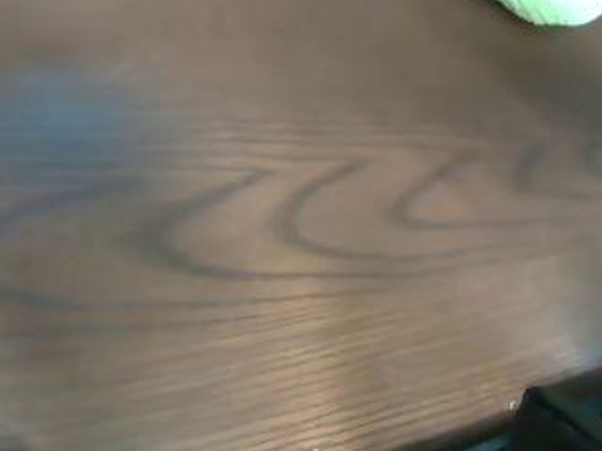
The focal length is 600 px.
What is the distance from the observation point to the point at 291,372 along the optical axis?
0.382 metres

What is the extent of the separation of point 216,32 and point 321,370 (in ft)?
0.815

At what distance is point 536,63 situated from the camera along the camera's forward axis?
58.7 centimetres

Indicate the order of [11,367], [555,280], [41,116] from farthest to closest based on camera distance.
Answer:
[555,280] > [41,116] > [11,367]

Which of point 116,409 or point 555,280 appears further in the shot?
point 555,280

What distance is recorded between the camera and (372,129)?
47.1 centimetres

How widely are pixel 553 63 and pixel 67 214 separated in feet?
1.581

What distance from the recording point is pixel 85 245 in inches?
13.46

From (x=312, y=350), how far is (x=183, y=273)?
9.8 cm

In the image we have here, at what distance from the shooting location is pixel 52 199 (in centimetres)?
34.0

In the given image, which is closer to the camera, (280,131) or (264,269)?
(264,269)

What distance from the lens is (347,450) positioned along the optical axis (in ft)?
1.264

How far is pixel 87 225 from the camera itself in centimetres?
34.5

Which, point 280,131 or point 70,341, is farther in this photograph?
point 280,131

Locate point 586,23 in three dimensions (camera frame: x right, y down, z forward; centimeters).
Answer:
(27.6, -19.8, 61.0)

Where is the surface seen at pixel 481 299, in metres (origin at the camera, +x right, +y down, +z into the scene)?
(0.133, 0.055, 0.471)

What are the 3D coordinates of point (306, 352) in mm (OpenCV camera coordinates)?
(2, 81, 391)

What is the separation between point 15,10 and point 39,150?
0.098 metres

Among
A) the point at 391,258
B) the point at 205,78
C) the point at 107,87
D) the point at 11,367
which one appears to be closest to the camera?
the point at 11,367

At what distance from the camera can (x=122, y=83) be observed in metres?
0.381

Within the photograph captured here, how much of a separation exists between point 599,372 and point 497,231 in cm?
13.6

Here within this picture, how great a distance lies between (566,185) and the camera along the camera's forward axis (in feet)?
1.817

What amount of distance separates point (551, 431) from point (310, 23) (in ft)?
1.405
